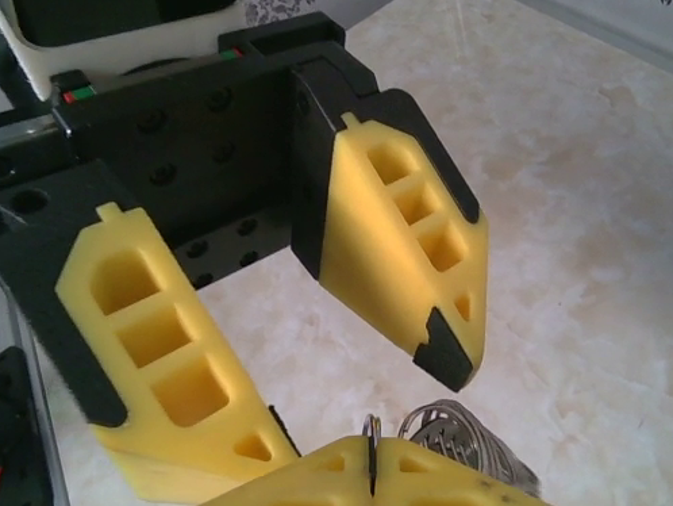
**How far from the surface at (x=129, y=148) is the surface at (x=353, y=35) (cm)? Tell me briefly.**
The estimated distance from the surface at (x=129, y=148) to the surface at (x=353, y=35) is 68.0cm.

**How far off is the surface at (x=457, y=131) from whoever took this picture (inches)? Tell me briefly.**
The surface at (x=457, y=131) lies at roughly 22.5in from the camera.

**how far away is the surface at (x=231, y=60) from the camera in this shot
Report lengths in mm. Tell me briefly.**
The surface at (x=231, y=60) appears at a camera distance of 131mm.

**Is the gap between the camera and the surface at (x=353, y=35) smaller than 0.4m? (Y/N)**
N

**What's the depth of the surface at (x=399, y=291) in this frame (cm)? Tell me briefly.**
Relative to the camera, the surface at (x=399, y=291) sits at a depth of 12.7cm.

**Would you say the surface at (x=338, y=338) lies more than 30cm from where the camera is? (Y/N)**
Y

